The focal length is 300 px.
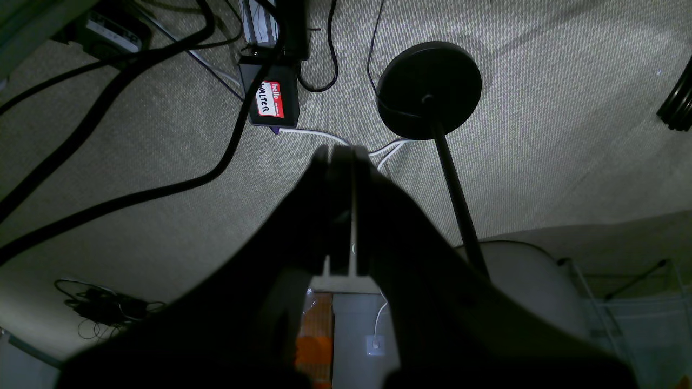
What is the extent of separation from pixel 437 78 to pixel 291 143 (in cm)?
31.1

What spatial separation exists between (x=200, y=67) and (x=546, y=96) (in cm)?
62.9

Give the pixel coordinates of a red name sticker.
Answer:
(271, 100)

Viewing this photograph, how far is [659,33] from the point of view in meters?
0.474

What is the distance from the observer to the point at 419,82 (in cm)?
52.9

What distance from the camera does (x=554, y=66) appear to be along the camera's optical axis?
1.700 feet

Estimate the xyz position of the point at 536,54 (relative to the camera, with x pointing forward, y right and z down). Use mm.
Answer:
(504, 325, -240)

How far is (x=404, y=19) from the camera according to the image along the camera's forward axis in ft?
1.519

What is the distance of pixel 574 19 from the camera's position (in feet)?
1.515

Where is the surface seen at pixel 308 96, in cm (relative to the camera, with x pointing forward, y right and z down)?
(55.8, -7.1, -18.4)

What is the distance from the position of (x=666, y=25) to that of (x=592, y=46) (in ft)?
0.360

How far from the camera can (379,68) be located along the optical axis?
1.706 ft

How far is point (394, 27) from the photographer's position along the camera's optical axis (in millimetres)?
472

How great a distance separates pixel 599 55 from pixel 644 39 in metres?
0.066

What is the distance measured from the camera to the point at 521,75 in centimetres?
53.1
